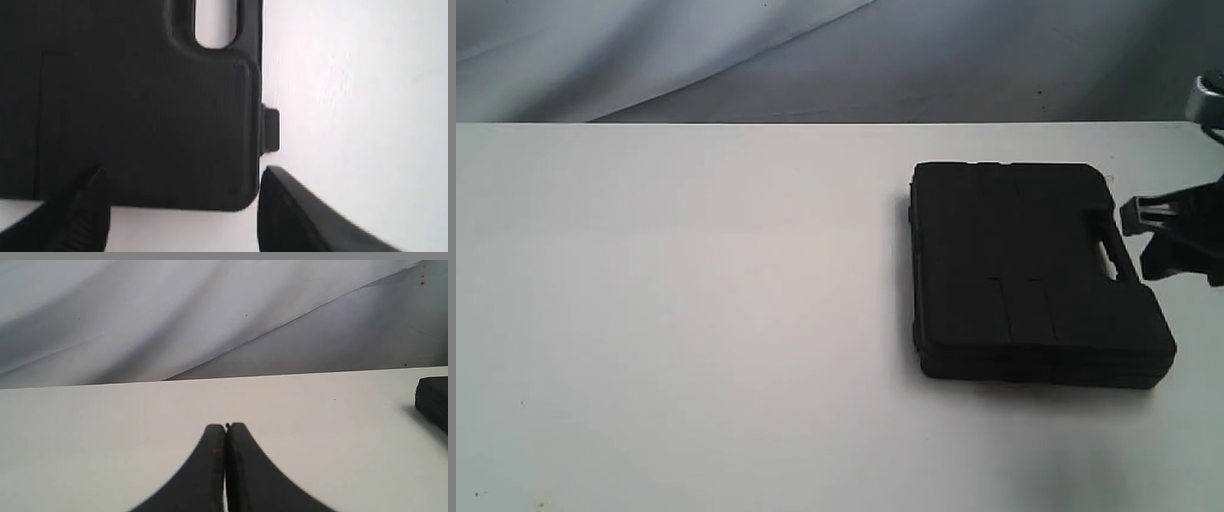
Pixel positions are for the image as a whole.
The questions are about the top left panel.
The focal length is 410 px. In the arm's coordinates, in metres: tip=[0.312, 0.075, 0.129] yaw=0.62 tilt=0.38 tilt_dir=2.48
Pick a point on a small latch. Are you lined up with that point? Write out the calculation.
Small latch: at (272, 130)
Where the gripper would land: (198, 170)
Gap right in the picture ≈ 0.042 m
Gap up in the picture ≈ 0.018 m
Picture right, in the arm's axes = (cos(yaw), sin(yaw)) = (cos(0.62), sin(0.62)) = (0.814, 0.581)
Picture up, in the arm's axes = (-sin(yaw), cos(yaw)) = (-0.581, 0.814)
Move = gap right · picture right + gap up · picture up = 0.042 · (0.814, 0.581) + 0.018 · (-0.581, 0.814) = (0.024, 0.039) m
Target = tip + move = (0.312, 0.075) + (0.024, 0.039) = (0.336, 0.114) m
Length of the move = √(0.024² + 0.039²) = 0.046 m
Lined up (within 0.02 m)? 0.046 ≥ 0.02, so no
